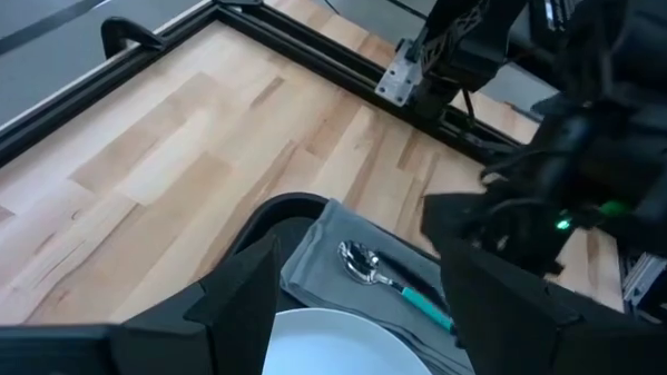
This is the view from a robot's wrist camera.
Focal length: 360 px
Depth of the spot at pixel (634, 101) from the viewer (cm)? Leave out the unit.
21.4
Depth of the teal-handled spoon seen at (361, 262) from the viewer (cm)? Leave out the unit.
39.8
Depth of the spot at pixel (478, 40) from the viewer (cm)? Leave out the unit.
44.0
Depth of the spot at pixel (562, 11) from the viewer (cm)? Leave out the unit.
74.0
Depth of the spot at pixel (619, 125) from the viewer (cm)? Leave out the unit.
21.9
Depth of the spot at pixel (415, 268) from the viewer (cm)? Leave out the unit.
41.4
